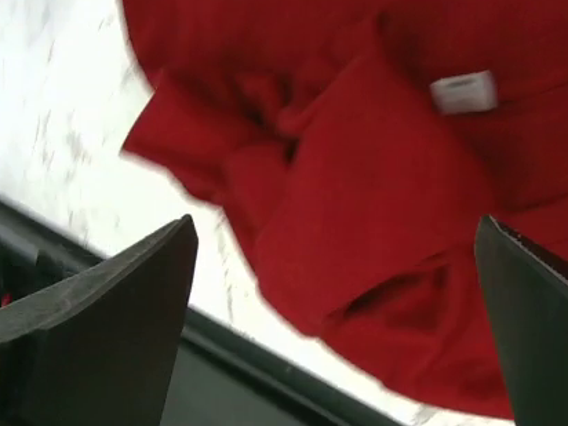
If a vertical line through the gripper splits the frame and I delete the piece lacking the white tag at (461, 94), is it the right or left piece that gets deleted?

left

In which direction, right or left, would the white tag at (461, 94) travel across the frame if it were brought toward the middle?

left

